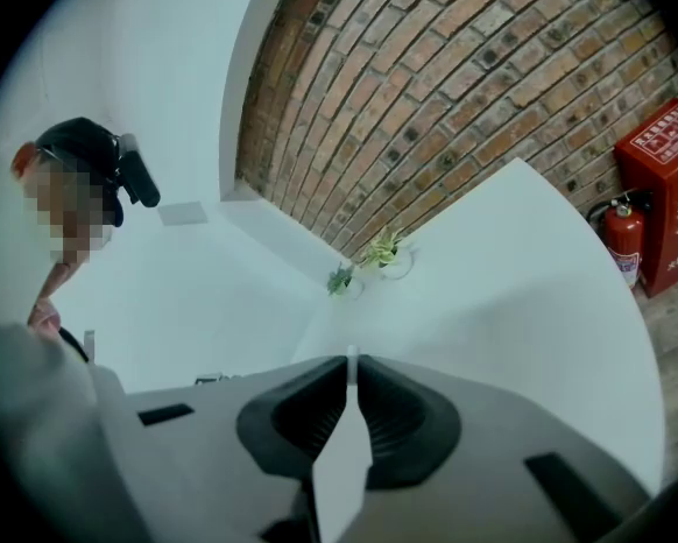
How big is the depth gap between the spot at pixel (241,254) and the spot at pixel (308,197)? Measure in meters. A rough figure will do. Digits only.
Answer:
0.12
How big is the depth gap between the spot at pixel (395,296) and the spot at pixel (484,300)? Measure in meters. A rough figure will do. Digits only.
Answer:
0.15
How big is the depth gap between the spot at pixel (234,155) and the spot at pixel (329,129)? Measure in meters. A rough figure will do. Digits only.
Answer:
0.13
Less than 0.4 metres from the camera: is that where the spot at pixel (251,345) is?
Answer:
no
Calculate the distance from the spot at pixel (241,254) to the spot at pixel (329,129). Measure in meters. A rough figure will do. Digits only.
Answer:
0.66
